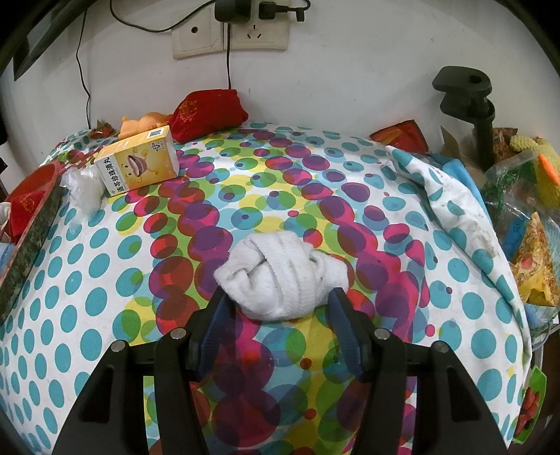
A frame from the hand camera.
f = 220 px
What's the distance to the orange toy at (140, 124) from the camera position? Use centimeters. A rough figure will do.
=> 22 cm
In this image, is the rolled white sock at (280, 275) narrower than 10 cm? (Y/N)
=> Y
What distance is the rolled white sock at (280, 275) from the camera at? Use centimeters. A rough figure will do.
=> 10 cm
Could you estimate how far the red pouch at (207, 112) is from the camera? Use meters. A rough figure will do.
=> 0.23 m
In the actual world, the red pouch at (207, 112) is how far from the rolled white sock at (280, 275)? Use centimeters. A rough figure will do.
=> 23 cm
